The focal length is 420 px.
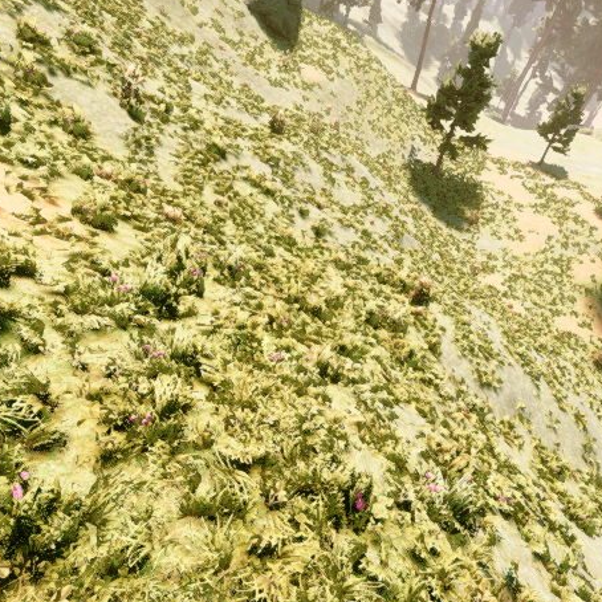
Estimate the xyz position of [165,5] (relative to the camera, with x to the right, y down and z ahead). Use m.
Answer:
(-5.73, -12.66, 19.71)

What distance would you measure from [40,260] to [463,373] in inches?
349

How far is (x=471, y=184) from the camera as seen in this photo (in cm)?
2979

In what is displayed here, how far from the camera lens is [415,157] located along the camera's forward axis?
30429 millimetres

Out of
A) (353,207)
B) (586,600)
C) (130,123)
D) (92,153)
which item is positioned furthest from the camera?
(353,207)

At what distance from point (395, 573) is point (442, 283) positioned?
12968mm

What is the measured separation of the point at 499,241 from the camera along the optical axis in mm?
25060

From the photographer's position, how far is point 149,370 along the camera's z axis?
345 centimetres

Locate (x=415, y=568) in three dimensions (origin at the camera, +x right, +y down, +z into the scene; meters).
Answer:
(0.85, 1.98, 2.97)

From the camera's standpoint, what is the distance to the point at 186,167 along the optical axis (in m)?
10.4

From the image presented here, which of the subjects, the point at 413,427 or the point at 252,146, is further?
the point at 252,146

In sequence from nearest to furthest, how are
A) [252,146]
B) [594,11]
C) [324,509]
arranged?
[324,509], [252,146], [594,11]

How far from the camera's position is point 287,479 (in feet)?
9.51

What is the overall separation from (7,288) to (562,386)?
51.5 feet

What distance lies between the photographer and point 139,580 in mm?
2211

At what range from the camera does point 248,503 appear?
2674 mm

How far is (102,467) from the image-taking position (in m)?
2.67

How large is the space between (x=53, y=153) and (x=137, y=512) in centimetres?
657

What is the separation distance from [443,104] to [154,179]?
2317 centimetres

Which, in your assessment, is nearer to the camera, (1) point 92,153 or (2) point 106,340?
(2) point 106,340

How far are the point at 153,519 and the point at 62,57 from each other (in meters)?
10.8

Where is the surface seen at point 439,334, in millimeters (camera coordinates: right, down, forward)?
(3556, 877, 10476)

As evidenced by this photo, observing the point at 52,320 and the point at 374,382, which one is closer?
the point at 52,320
